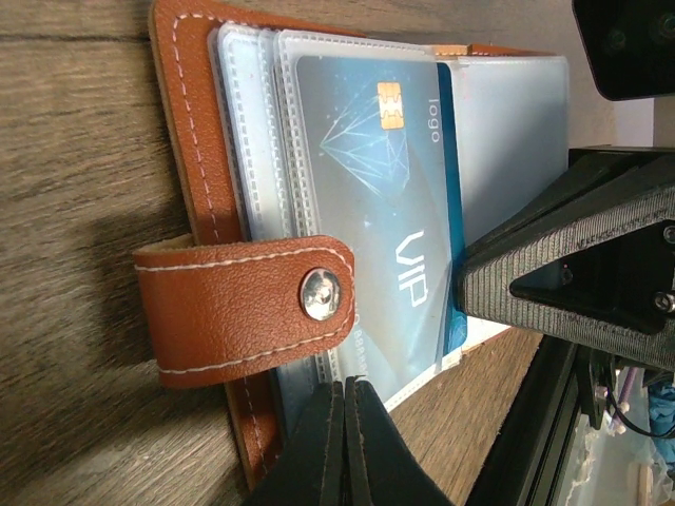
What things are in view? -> A brown leather card holder with clear sleeves and cards, a wooden surface, black gripper parts, and some clutter at the lower right.
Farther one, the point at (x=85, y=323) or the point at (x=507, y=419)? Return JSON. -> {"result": "point at (x=507, y=419)"}
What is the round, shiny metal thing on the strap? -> A snap button
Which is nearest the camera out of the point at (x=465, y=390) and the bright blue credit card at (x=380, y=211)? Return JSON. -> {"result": "bright blue credit card at (x=380, y=211)"}
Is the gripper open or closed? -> Open
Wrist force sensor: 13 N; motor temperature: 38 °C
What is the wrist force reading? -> The wrist force sensor reads 13 N.
